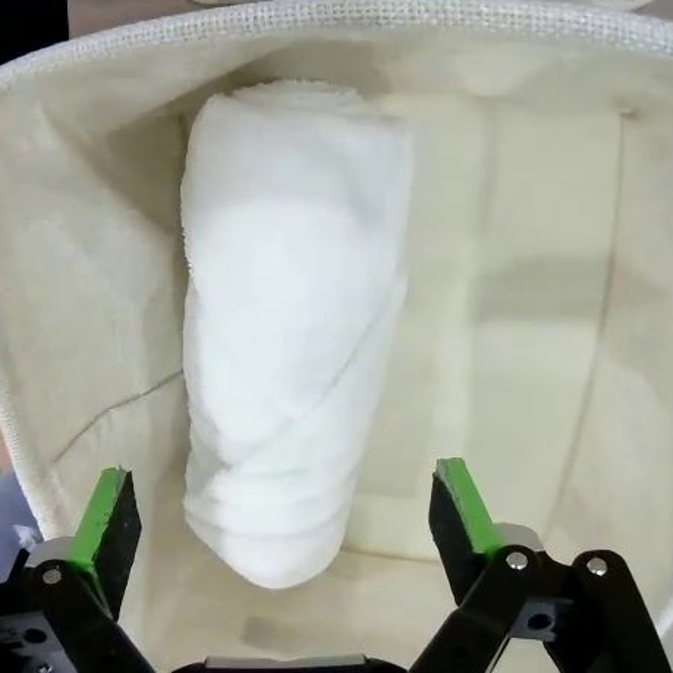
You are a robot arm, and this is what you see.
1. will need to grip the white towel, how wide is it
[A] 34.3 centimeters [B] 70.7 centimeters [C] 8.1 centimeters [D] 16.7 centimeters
C
